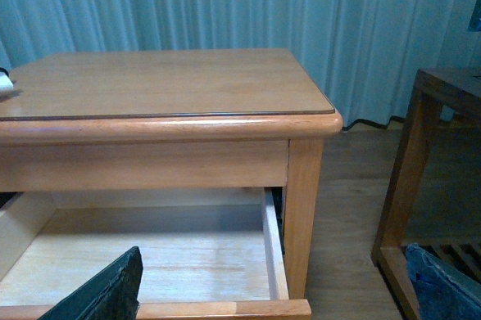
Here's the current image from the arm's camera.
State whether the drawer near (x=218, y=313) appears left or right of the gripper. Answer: Left
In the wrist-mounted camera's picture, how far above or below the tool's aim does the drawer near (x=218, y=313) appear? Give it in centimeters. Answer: Down 13.2 cm
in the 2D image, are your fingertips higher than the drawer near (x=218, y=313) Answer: Yes
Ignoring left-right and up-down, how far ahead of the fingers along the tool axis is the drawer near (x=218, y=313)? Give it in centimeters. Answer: 8.2 cm
